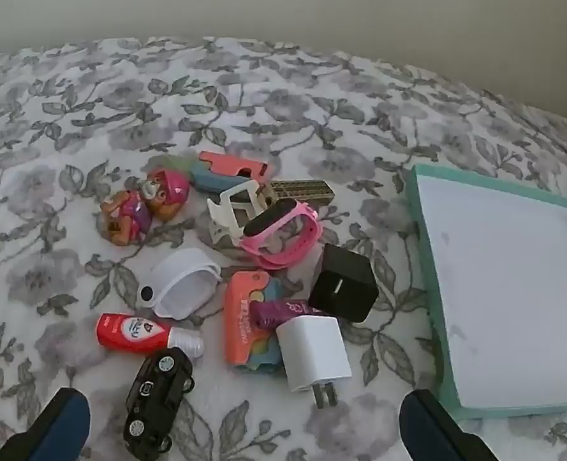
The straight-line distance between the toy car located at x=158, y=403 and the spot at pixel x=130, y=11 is 65 centimeters.
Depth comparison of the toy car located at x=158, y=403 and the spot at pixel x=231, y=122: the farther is the spot at pixel x=231, y=122.
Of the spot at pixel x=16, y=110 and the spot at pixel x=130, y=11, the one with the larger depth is the spot at pixel x=130, y=11.
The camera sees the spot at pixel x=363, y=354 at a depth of 27 centimeters.
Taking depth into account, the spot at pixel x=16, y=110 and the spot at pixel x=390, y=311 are 54 centimeters apart.
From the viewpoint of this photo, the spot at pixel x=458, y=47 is 57 centimeters away.
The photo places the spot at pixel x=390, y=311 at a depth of 29 centimeters.
